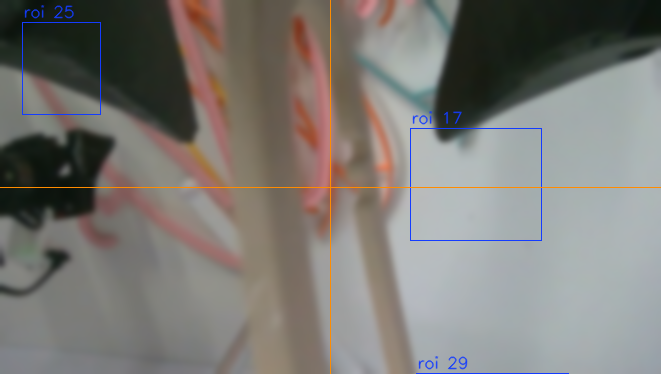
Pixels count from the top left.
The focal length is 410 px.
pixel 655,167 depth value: 43.7 cm.
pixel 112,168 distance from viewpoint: 55.9 cm.
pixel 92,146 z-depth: 48.8 cm.
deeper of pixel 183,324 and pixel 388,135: Pixel 183,324.
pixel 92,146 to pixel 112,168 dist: 7.7 cm.
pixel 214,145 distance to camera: 52.0 cm.
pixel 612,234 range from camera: 46.6 cm.
